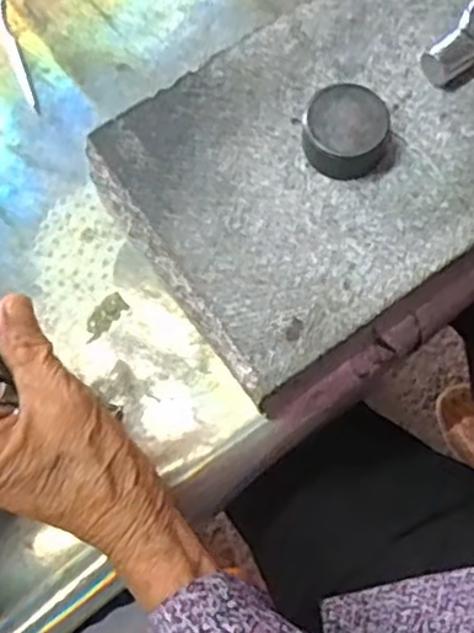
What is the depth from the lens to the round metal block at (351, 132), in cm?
34.0
